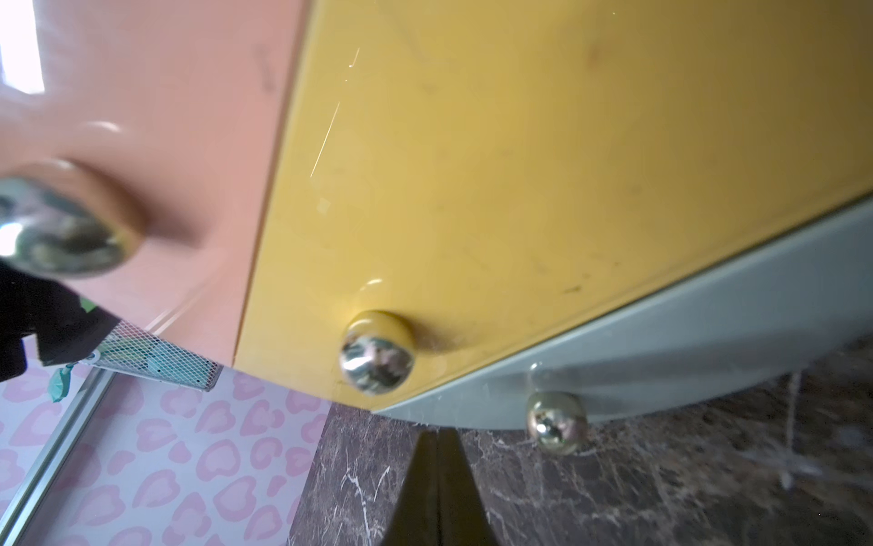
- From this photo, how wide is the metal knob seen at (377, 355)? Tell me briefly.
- Roughly 20 millimeters.
